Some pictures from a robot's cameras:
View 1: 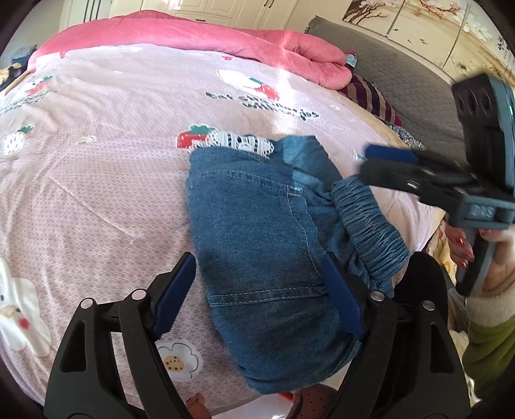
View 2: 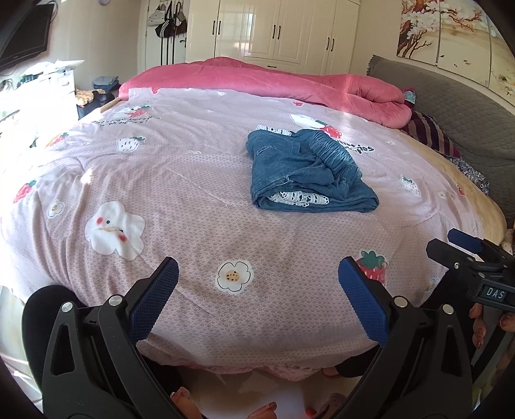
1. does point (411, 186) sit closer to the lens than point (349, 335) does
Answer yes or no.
no
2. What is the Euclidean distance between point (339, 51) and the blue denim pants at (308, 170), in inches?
122.7 inches
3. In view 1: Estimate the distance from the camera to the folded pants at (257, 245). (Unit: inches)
4.7 inches
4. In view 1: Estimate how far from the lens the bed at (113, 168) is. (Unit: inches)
6.0 inches
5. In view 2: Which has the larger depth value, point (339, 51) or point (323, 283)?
point (339, 51)
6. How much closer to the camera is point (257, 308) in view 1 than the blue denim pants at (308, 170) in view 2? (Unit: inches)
4.6 inches
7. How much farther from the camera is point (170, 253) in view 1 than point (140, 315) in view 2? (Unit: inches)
2.7 inches
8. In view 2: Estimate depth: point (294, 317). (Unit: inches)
6.4 inches
